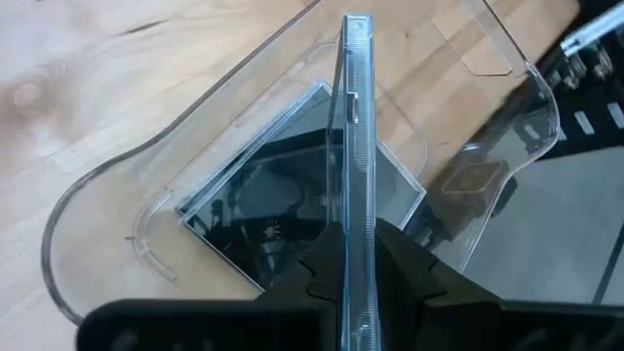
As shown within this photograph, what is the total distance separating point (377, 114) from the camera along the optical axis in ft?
0.957

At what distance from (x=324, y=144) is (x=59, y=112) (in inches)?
7.02

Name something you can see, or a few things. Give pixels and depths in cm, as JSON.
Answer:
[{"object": "dark grey square case", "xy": [263, 211], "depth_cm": 23.4}, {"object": "jewel case", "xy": [356, 116], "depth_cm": 10.4}]

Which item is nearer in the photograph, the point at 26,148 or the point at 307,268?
the point at 307,268

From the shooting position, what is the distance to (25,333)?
16.9 centimetres

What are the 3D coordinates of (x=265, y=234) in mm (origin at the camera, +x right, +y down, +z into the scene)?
(-36, 41, 232)

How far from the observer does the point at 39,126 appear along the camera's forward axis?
183 millimetres

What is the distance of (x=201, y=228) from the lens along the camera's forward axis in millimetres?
214

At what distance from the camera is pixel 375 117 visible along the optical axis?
29.1 cm

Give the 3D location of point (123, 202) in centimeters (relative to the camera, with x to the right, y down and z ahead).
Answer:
(-12.0, 1.5, 19.6)

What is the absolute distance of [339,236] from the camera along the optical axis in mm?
90

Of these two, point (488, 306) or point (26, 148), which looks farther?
point (26, 148)

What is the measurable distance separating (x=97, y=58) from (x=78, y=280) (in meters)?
0.138

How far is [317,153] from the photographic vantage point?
0.259 metres

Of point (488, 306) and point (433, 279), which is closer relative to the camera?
point (488, 306)

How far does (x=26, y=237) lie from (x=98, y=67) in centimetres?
10.9

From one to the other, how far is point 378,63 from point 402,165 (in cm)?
9.9

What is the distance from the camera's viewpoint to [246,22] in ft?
0.815
